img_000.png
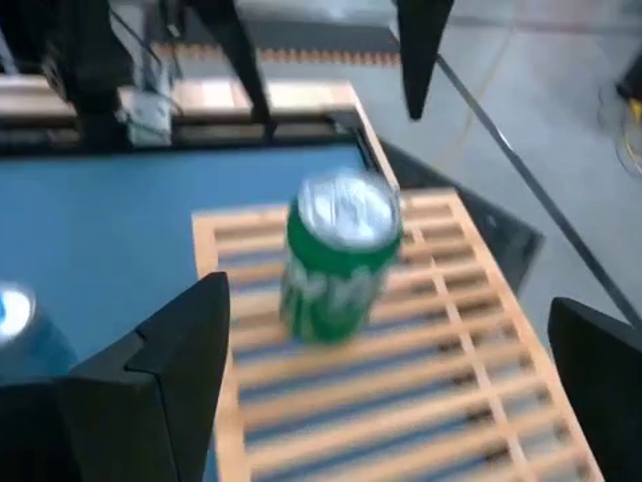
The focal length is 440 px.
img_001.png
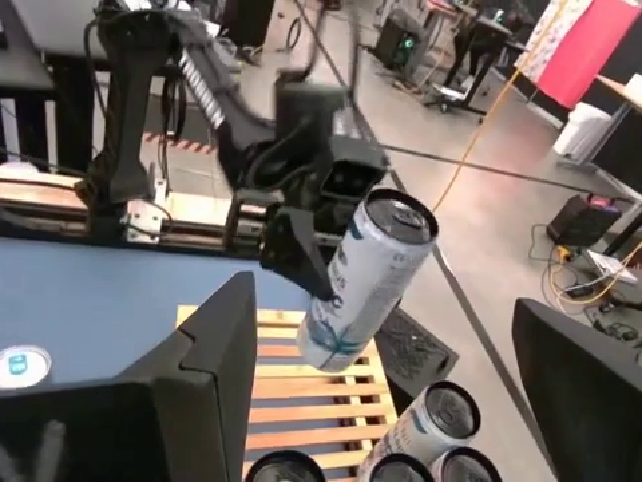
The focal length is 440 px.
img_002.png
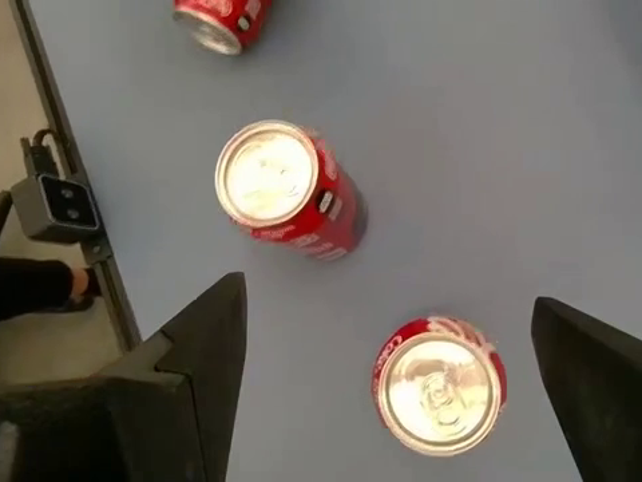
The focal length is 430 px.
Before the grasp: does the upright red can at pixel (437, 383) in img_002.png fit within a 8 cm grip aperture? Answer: Yes
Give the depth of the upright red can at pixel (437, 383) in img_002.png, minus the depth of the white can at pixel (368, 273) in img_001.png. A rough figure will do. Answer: -10 cm
